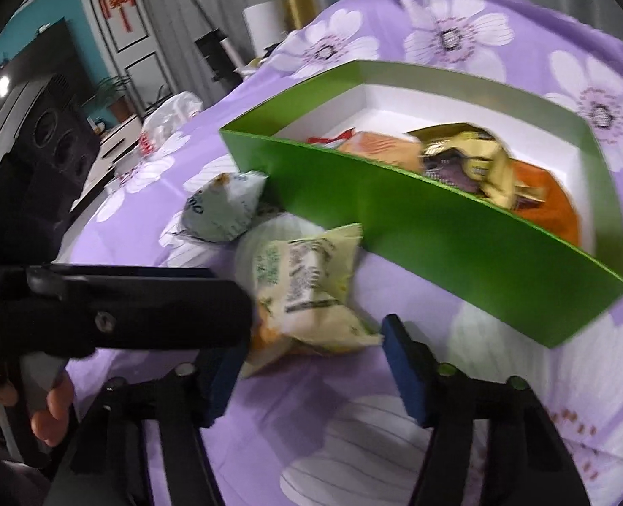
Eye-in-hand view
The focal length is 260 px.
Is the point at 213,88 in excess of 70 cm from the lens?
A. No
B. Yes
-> B
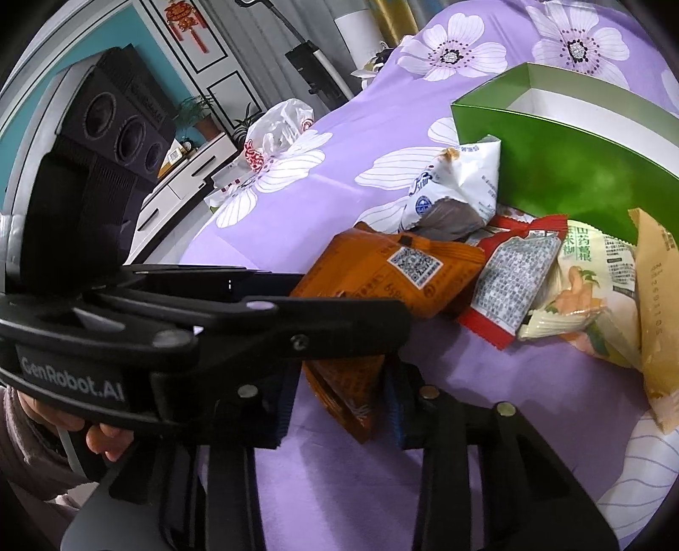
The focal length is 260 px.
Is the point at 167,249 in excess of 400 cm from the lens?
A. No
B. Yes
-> A
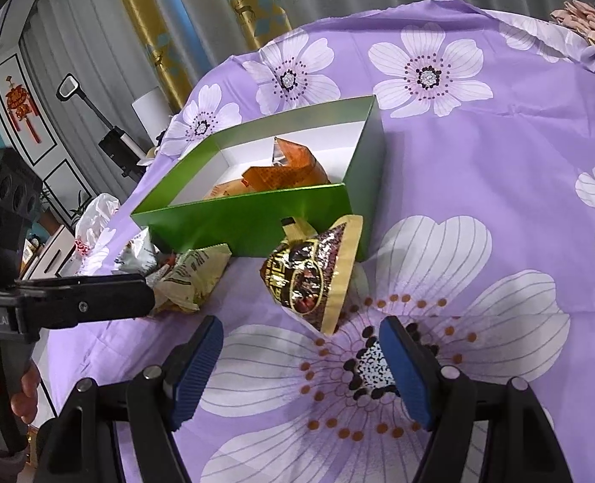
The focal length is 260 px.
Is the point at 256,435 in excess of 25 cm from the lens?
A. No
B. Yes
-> A
